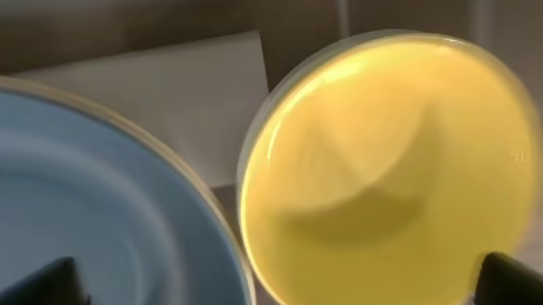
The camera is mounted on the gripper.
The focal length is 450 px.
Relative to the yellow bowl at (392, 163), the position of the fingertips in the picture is lower.
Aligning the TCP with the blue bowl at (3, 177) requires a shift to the left.
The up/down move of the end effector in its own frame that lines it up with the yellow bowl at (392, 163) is 4 centimeters down.
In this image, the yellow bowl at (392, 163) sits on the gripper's right.
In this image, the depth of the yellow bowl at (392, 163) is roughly 21 centimeters.
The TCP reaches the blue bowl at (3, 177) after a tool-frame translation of 12 centimeters left, 3 centimeters down and 8 centimeters forward.
